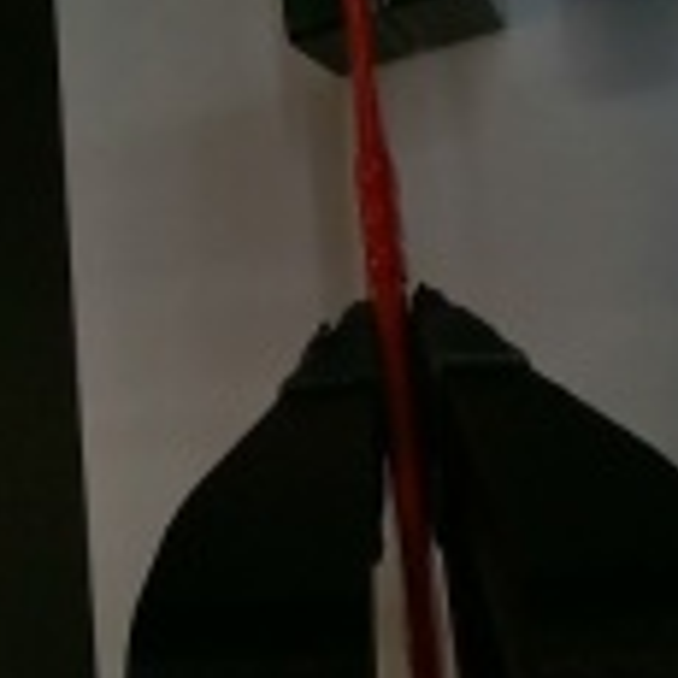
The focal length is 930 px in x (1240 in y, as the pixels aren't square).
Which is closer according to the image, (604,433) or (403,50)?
(604,433)

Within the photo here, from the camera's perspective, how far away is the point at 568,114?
0.727ft

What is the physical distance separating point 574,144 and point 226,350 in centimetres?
10.2

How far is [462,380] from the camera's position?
107 millimetres

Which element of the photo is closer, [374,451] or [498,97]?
[374,451]

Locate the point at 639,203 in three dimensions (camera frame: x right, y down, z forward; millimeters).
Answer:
(71, -24, 216)

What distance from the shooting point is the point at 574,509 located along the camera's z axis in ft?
0.275

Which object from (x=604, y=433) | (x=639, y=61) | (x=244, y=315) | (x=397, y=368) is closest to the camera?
(x=604, y=433)

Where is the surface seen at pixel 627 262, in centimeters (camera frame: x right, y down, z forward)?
(6.9, -1.4, 21.7)

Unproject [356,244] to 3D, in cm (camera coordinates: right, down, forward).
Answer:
(0.5, -1.9, 24.2)

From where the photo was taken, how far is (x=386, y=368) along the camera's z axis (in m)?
0.118

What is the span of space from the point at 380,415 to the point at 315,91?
5.99 inches

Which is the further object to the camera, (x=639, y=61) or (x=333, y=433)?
(x=639, y=61)

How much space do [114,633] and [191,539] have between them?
0.651ft

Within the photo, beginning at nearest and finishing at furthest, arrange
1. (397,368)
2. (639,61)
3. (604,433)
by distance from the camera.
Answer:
(604,433) < (397,368) < (639,61)

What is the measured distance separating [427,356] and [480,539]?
0.027m

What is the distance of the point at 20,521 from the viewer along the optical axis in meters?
0.282

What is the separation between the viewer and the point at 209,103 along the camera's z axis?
0.258 meters

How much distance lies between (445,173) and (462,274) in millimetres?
20

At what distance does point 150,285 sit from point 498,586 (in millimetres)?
194

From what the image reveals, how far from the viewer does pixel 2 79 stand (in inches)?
11.22

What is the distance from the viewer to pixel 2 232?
285 millimetres

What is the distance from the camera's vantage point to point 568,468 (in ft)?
0.293
